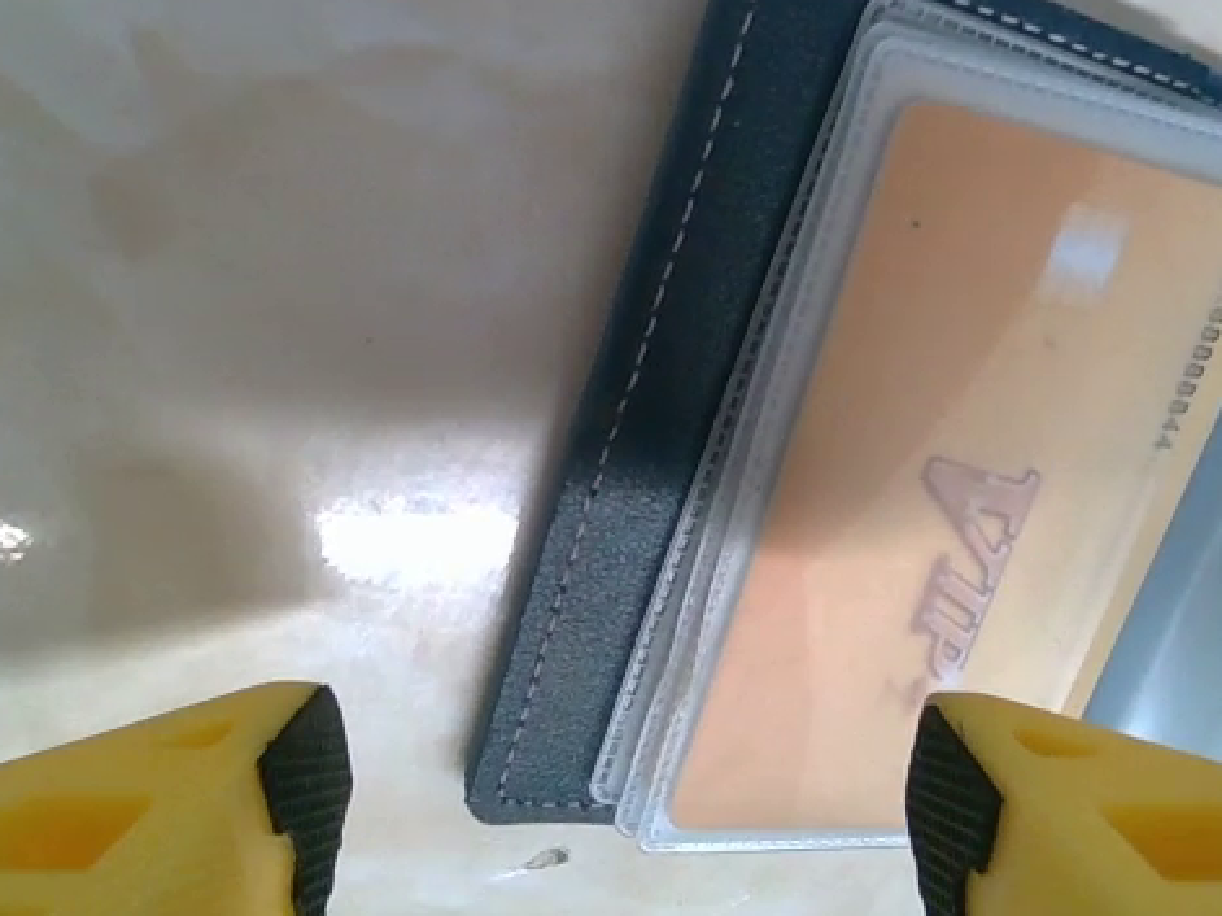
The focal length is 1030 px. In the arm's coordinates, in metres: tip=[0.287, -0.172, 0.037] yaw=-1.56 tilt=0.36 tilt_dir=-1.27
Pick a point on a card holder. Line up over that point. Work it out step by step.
Card holder: pixel (642, 437)
Going straight down, the gripper lands at: (558, 606)
Offset right in the picture ≈ 0.010 m
Offset up in the picture ≈ 0.019 m
Picture right, in the arm's axes = (cos(yaw), sin(yaw)) = (cos(-1.56), sin(-1.56)) = (0.011, -1.000)
Picture up, in the arm's axes = (-sin(yaw), cos(yaw)) = (1.000, 0.011)
Move = offset right × picture right + offset up × picture up = 0.010 × (0.011, -1.000) + 0.019 × (1.000, 0.011) = (0.019, -0.010) m
New position = tip + move = (0.287, -0.172) + (0.019, -0.010) = (0.306, -0.182) m
Length of the move = √(0.019² + (-0.010)²) = 0.021 m
Lined up to begin with (within 0.02 m)? 0.021 ≥ 0.02, so no
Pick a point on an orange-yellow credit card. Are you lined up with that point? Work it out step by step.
Orange-yellow credit card: pixel (987, 535)
Going straight down, the gripper lands at: (558, 606)
Offset right in the picture ≈ 0.047 m
Offset up in the picture ≈ 0.006 m
Picture right, in the arm's axes = (cos(yaw), sin(yaw)) = (cos(-1.56), sin(-1.56)) = (0.011, -1.000)
Picture up, in the arm's axes = (-sin(yaw), cos(yaw)) = (1.000, 0.011)
Move = offset right × picture right + offset up × picture up = 0.047 × (0.011, -1.000) + 0.006 × (1.000, 0.011) = (0.007, -0.047) m
New position = tip + move = (0.287, -0.172) + (0.007, -0.047) = (0.294, -0.219) m
Length of the move = √(0.007² + (-0.047)²) = 0.048 m
Lined up (within 0.02 m)? 0.048 ≥ 0.02, so no
